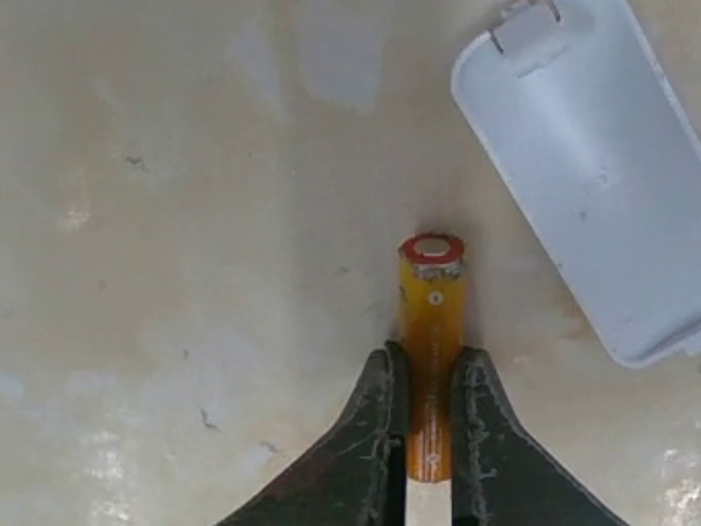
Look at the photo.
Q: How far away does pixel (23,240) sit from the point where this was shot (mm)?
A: about 151 millimetres
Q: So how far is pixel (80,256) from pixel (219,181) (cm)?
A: about 2.8 centimetres
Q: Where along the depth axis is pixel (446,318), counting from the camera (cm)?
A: about 14.2 centimetres
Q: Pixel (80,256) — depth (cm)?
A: about 15.1 centimetres
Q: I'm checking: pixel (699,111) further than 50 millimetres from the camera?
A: yes
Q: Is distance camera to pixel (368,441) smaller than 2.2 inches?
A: no
